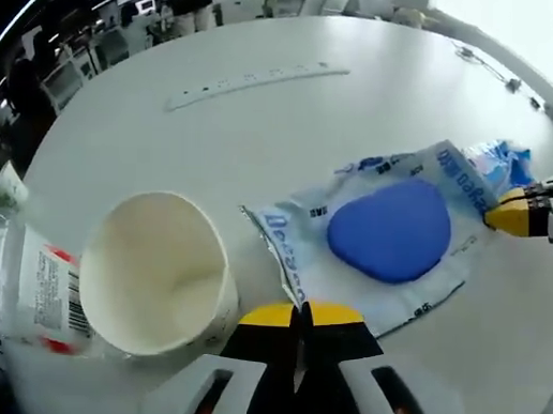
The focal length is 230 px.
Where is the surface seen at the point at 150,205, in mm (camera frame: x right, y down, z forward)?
(-58, 0, 92)

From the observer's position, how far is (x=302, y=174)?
0.195 metres

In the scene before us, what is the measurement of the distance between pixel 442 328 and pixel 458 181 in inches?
5.17

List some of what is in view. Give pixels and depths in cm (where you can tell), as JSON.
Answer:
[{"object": "clear packet", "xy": [304, 231]}, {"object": "white paper cup", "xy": [157, 274], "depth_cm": 12.5}, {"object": "labelled bottle", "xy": [31, 290]}, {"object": "white tabletop", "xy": [283, 129], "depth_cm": 23.1}]

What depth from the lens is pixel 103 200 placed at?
19.8 cm

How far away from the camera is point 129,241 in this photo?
0.318 feet

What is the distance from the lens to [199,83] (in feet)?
1.036

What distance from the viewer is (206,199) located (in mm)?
187

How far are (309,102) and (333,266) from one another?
20.9 cm

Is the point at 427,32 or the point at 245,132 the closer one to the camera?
the point at 245,132

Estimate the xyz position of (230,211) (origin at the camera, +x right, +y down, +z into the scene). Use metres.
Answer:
(-0.036, 0.003, 0.179)

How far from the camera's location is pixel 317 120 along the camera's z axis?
0.238 meters

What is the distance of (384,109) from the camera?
251 millimetres

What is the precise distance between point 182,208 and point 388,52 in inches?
22.03

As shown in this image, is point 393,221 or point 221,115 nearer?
point 393,221

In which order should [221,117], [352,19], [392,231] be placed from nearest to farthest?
[392,231], [221,117], [352,19]

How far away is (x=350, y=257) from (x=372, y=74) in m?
0.331

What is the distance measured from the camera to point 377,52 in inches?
15.23
